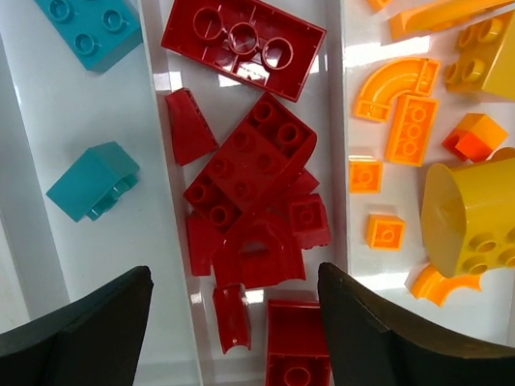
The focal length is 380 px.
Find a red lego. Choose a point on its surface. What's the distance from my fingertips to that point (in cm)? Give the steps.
Where the fingertips would meet: at (233, 272), depth ≈ 14.9 cm
Red lego: at (252, 42), depth ≈ 16.2 cm
Ahead = object depth - fingertip depth = 16.2 - 14.9 = 1.3 cm
Right of the fingertips ≈ 0.7 cm
Down from the fingertips ≈ -9.6 cm
Distance = √(ahead² + right² + down²) = √(1.3² + 0.7² + (-9.6)²) = 9.7 cm
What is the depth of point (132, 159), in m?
0.199
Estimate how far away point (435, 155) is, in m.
0.194
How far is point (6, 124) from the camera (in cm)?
18.2
